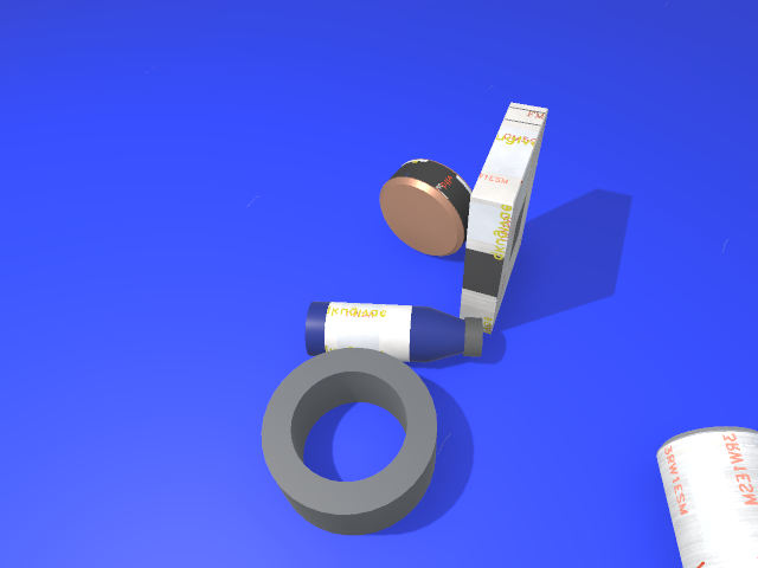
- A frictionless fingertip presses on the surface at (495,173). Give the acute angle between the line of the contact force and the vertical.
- Roughly 0°
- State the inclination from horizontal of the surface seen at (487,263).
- Roughly 90°
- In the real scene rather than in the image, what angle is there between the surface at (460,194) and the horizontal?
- Roughly 44°
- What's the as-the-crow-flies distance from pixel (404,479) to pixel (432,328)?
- Roughly 116 millimetres
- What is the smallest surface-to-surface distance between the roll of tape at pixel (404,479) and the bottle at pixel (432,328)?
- Roughly 9 millimetres
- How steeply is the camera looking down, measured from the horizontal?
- Roughly 52°
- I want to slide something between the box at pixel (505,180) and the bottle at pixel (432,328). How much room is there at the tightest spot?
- Roughly 4 millimetres
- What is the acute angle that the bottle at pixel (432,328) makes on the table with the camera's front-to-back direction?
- Roughly 79°
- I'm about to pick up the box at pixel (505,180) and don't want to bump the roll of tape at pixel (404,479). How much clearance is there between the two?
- Roughly 76 millimetres
